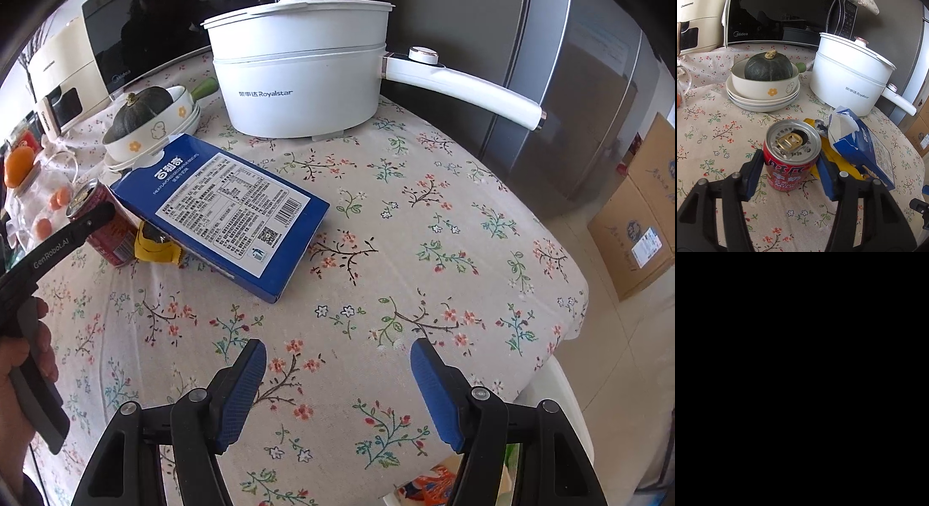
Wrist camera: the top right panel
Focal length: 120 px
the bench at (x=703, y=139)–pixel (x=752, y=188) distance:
16.3cm
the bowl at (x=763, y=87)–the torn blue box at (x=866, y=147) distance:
18.3cm
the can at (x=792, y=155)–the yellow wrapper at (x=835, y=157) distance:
7.3cm
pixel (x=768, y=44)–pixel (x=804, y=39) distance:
12.2cm
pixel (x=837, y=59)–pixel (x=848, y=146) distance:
19.8cm
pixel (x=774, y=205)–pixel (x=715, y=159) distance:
11.2cm
